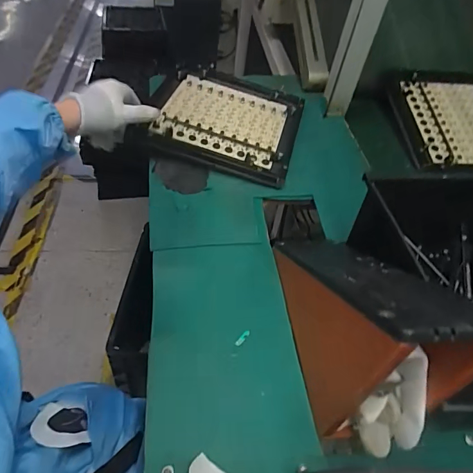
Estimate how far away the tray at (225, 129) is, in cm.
66.5
